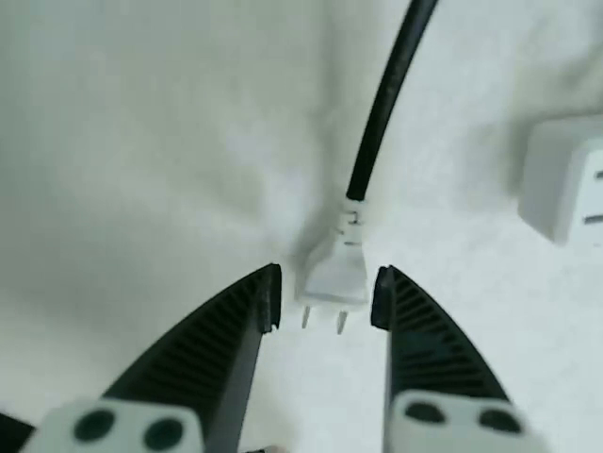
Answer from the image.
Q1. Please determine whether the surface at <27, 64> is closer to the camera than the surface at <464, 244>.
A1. yep

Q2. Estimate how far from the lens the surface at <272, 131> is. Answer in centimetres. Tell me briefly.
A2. Roughly 12.2 centimeters.

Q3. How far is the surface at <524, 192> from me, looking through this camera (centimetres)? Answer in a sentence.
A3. Its depth is about 12.2 centimeters.

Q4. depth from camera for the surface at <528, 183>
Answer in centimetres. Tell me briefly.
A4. Roughly 12.0 centimeters from the viewpoint.

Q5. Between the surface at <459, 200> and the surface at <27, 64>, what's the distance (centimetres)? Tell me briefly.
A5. roughly 12.8 centimeters

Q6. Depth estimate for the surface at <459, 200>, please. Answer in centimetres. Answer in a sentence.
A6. It's roughly 13.2 centimeters from the lens.

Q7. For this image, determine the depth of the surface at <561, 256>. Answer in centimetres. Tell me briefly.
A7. Depth: 14.1 centimeters.

